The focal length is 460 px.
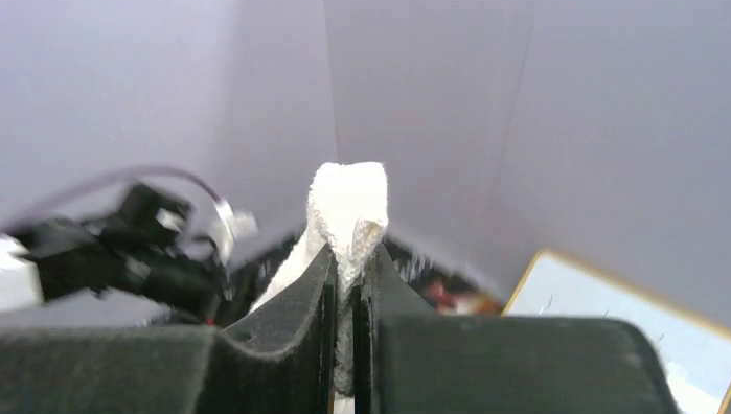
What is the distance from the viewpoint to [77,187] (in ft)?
2.31

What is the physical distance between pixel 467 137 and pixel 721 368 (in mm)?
480

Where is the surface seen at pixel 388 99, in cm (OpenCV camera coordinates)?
(4.5, -20.7, 87.2)

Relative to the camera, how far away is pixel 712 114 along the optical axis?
19.79 inches

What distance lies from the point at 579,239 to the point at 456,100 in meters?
0.30

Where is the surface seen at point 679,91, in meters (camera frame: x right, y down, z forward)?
(0.369, -0.136, 0.516)

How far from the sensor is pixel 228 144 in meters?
0.85

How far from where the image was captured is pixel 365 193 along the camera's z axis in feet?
0.46

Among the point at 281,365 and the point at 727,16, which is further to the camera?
the point at 727,16

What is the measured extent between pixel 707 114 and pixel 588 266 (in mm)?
285

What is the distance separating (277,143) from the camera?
3.066 feet

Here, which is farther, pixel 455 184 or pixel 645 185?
pixel 455 184

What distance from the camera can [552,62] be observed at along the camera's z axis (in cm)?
61.2

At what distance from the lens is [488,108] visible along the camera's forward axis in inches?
28.28

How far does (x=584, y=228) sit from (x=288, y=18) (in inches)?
24.79

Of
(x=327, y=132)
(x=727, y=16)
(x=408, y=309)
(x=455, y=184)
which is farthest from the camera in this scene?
(x=327, y=132)

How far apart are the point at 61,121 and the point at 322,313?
719 millimetres

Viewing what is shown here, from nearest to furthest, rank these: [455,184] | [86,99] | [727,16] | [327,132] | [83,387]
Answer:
[83,387] → [727,16] → [86,99] → [455,184] → [327,132]

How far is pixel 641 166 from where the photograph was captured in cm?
58.4

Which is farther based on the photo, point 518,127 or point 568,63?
point 518,127

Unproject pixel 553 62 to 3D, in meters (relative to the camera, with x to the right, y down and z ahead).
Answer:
(0.259, -0.199, 0.611)

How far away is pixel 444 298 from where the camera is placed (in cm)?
84.3

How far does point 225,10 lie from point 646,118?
2.142 feet
